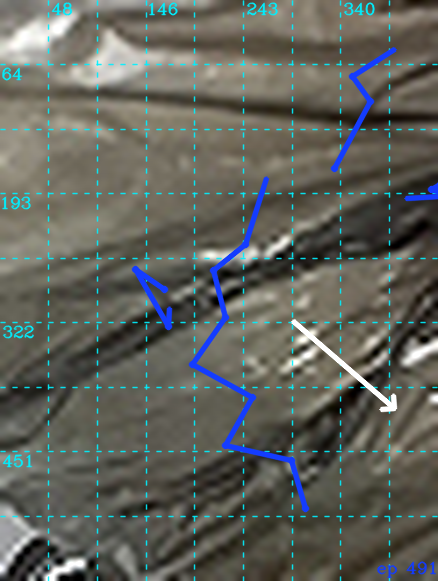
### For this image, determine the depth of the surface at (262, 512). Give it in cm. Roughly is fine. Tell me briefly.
The surface at (262, 512) sits about 15cm away.

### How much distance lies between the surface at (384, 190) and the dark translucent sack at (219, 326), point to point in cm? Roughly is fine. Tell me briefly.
I'd say 4cm.

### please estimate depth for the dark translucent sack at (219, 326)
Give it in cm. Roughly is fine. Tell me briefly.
Its depth is about 13cm.

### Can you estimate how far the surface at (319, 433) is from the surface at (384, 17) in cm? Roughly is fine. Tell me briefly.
Roughly 8cm in a straight line.

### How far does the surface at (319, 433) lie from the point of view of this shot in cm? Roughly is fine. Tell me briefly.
Close to 14cm.

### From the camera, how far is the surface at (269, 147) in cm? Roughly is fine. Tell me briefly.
Close to 12cm.

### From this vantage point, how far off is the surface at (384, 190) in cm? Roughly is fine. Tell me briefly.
Looks like 12cm.

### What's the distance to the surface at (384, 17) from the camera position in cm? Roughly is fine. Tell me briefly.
That's 12cm.

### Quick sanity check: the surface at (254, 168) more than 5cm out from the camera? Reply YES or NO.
YES

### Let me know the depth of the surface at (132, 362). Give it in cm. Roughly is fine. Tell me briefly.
It's about 14cm away.

